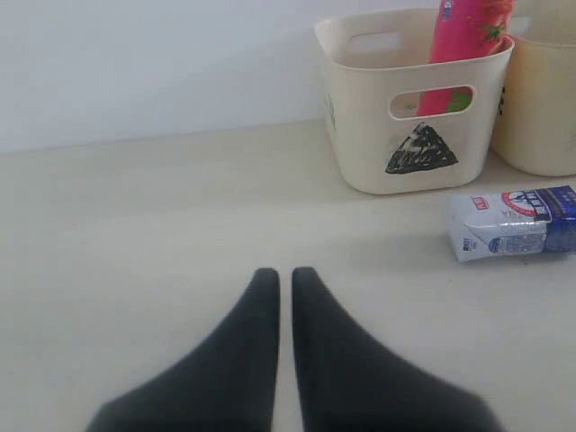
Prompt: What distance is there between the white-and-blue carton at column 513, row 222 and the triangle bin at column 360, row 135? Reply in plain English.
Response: About 0.161 meters.

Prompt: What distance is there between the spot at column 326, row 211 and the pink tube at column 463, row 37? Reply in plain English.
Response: About 0.213 meters.

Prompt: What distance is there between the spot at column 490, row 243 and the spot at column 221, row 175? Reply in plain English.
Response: About 0.329 meters.

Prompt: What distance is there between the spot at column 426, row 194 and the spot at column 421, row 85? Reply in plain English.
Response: About 0.131 meters.

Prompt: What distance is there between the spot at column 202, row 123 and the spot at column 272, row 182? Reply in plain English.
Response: About 0.216 meters.

